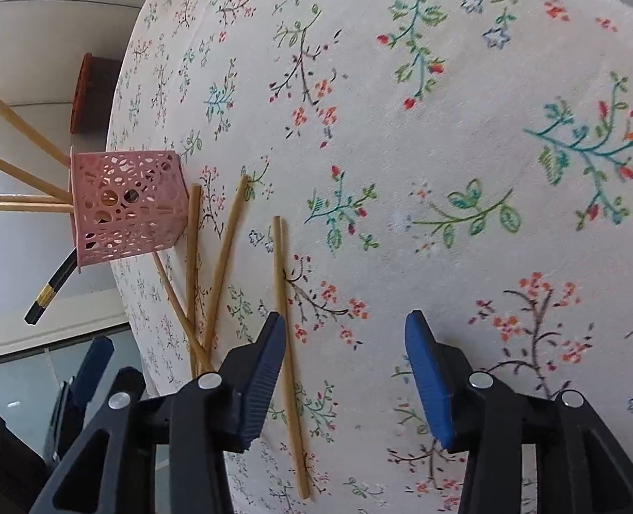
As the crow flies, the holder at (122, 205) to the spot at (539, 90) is 25.7cm.
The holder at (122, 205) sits 20.4cm from the camera.
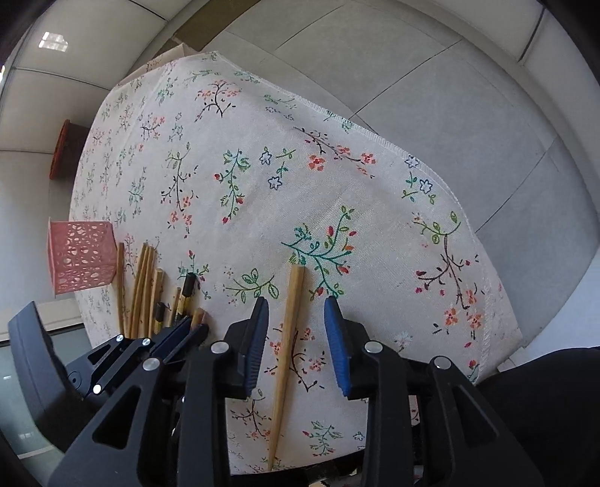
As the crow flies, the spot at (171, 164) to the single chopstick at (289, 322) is 17.2cm.
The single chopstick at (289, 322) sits 14.1cm from the camera.
